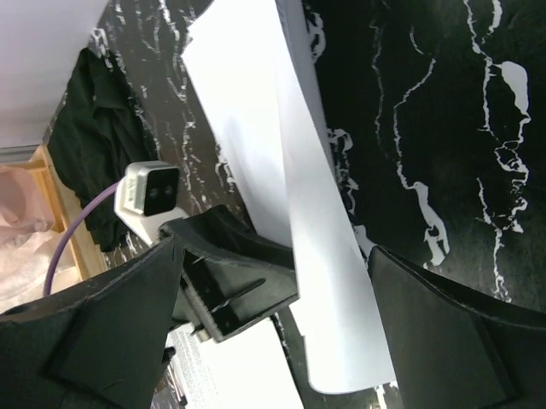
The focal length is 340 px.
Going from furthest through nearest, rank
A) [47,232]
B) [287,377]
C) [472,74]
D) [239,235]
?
[47,232] → [287,377] → [239,235] → [472,74]

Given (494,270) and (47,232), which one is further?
(47,232)

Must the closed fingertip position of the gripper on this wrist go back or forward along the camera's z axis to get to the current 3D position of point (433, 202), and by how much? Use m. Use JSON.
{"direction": "forward", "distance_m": 0.046}

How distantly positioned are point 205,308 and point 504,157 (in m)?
0.21

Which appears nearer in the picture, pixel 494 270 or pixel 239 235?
pixel 494 270

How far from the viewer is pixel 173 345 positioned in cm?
52.3

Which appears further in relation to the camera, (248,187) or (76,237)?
(76,237)

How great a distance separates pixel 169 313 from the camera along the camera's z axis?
5.11 inches

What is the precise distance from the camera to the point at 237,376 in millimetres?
403

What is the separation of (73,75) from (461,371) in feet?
1.90

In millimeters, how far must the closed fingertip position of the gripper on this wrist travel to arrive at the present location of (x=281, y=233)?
143

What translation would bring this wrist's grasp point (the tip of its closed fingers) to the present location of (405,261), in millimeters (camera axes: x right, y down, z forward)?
(47, -1, -34)

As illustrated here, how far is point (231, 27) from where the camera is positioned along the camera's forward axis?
27.8 centimetres

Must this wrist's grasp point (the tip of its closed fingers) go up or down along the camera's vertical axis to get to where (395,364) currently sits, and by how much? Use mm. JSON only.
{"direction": "down", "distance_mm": 34}

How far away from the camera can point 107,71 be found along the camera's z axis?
0.46 meters

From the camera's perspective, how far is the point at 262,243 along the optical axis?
0.28m

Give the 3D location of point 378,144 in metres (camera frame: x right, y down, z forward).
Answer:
(0.065, -0.040, 0.211)

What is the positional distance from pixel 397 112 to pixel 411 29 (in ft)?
0.15

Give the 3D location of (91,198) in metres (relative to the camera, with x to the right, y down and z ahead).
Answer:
(-0.309, -0.017, 0.555)

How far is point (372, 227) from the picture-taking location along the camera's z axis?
0.747 feet

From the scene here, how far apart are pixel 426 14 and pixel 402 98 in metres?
0.04

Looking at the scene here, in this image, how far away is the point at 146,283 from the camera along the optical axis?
0.11m

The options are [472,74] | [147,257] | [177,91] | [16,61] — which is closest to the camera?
[147,257]

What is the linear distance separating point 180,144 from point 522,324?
0.36 metres

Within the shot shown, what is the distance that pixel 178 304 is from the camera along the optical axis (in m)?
0.27

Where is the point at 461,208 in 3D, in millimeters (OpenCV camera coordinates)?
(104, 0, 185)

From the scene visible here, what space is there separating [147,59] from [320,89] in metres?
0.26
